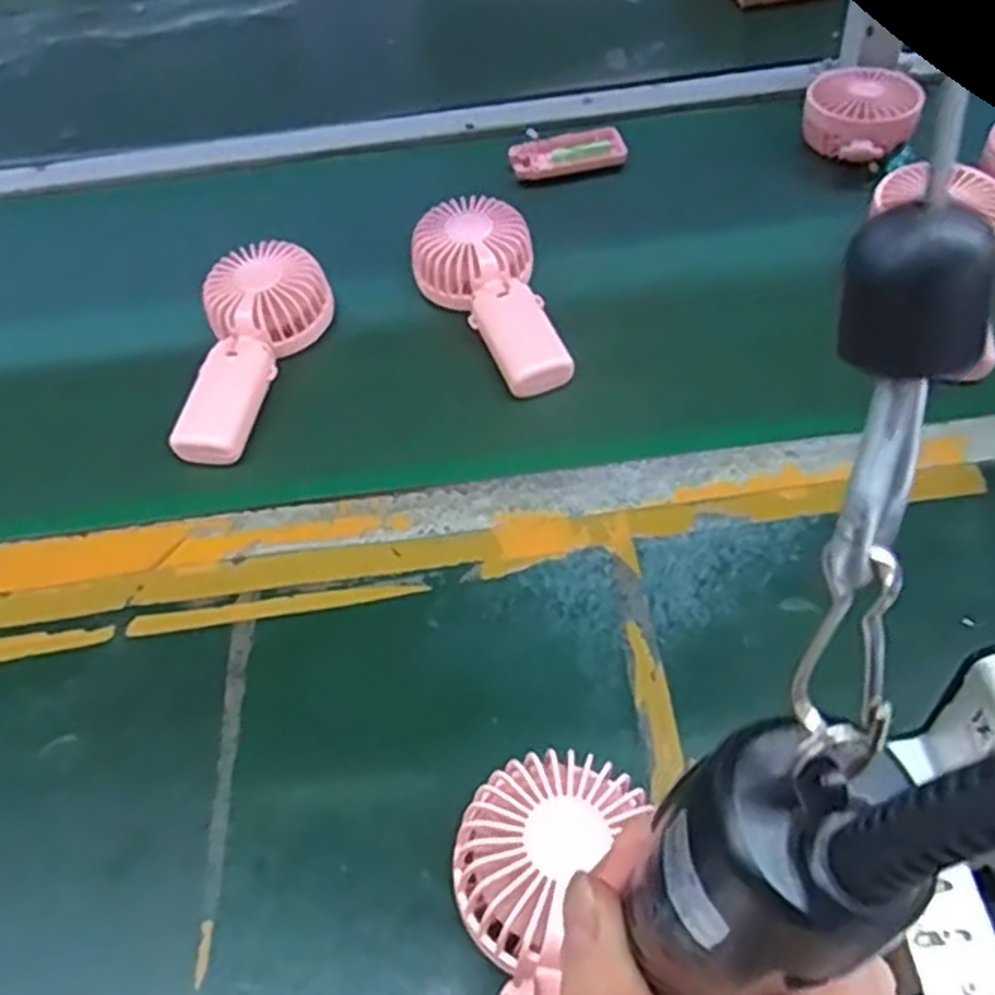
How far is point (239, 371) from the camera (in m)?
0.575
